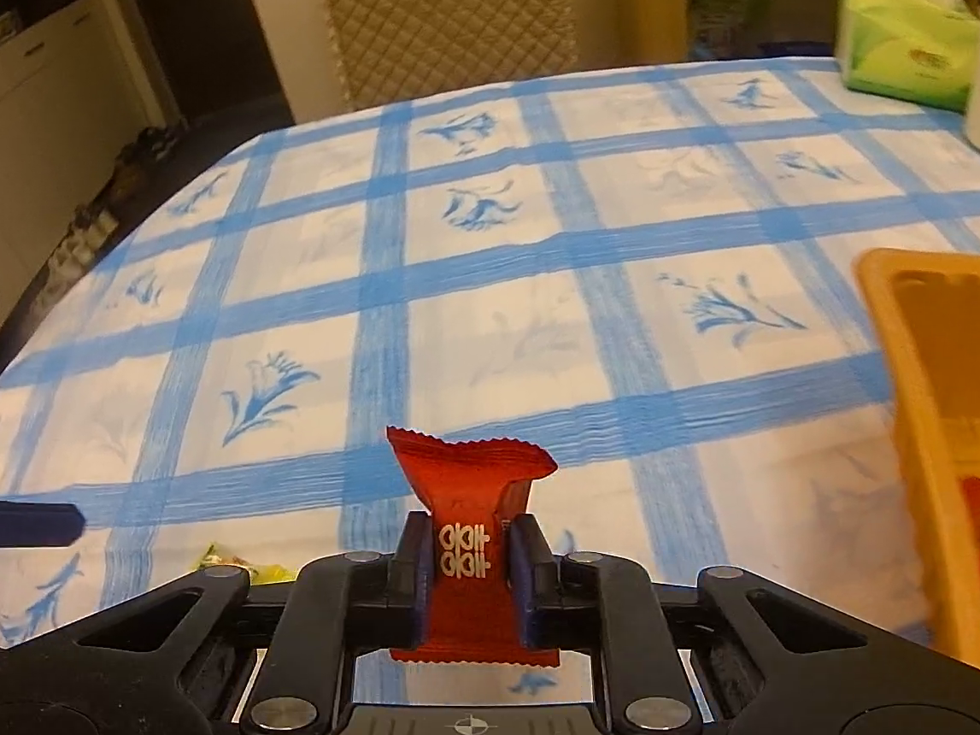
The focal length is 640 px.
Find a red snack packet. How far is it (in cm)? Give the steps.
Pixel: (473, 488)
Opposite edges: (471, 442), (475, 662)
Span in the image = √((475 − 471)² + (662 − 442)²) = 220 px
Real span ≈ 5.1 cm
Depth = focal length × real span ÷ span in the image = 640 × 5.1 ÷ 220 = 14.8 cm
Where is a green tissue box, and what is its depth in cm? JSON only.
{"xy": [910, 49], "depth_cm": 37.1}
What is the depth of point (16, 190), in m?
1.79
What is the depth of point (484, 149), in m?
0.43
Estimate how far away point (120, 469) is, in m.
0.28
